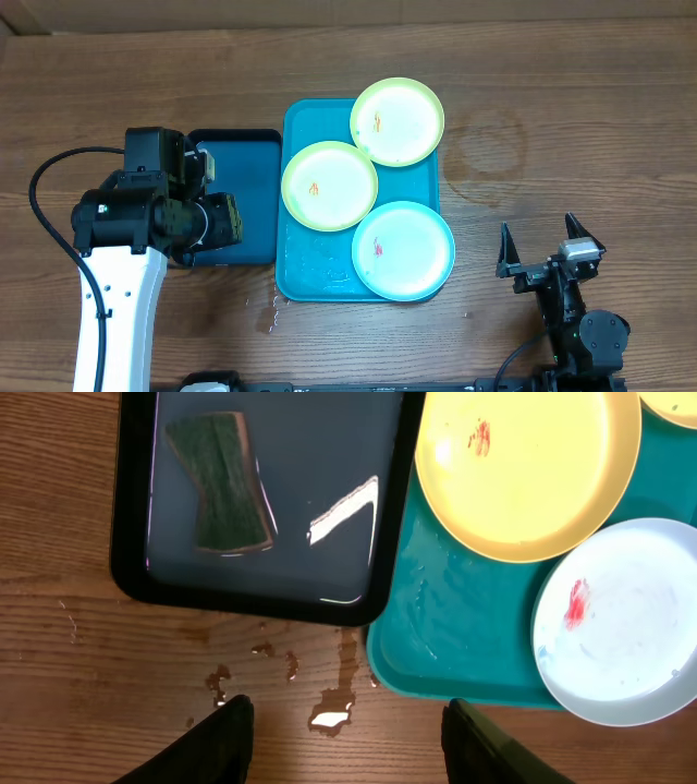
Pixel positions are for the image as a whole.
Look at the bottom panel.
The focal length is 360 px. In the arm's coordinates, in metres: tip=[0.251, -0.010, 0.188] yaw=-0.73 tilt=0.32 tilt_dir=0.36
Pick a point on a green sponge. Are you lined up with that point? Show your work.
Green sponge: pixel (224, 485)
Where the gripper would land: (311, 589)
Offset right in the image ≈ -0.060 m
Offset up in the image ≈ 0.076 m
Image right, in the arm's axes = (cos(yaw), sin(yaw)) = (cos(-0.73), sin(-0.73)) = (0.745, -0.667)
Image up, in the arm's axes = (-sin(yaw), cos(yaw)) = (0.667, 0.745)
Move = offset right * image right + offset up * image up = -0.060 * (0.745, -0.667) + 0.076 * (0.667, 0.745) = (0.006, 0.097) m
New position = tip + move = (0.251, -0.010) + (0.006, 0.097) = (0.257, 0.087) m
Length of the move = sqrt(0.006^2 + 0.097^2) = 0.097 m
Lined up (within 0.02 m)? 0.097 >= 0.02, so no
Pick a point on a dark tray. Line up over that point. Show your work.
Dark tray: pixel (326, 457)
Where the gripper would land: (311, 589)
Offset right in the image ≈ 0.011 m
Offset up in the image ≈ 0.100 m
Image right, in the arm's axes = (cos(yaw), sin(yaw)) = (cos(-0.73), sin(-0.73)) = (0.745, -0.667)
Image up, in the arm's axes = (-sin(yaw), cos(yaw)) = (0.667, 0.745)
Move = offset right * image right + offset up * image up = 0.011 * (0.745, -0.667) + 0.100 * (0.667, 0.745) = (0.075, 0.067) m
New position = tip + move = (0.251, -0.010) + (0.075, 0.067) = (0.326, 0.057) m
Length of the move = sqrt(0.075^2 + 0.067^2) = 0.101 m
Lined up to begin with (within 0.02 m)? 0.101 >= 0.02, so no
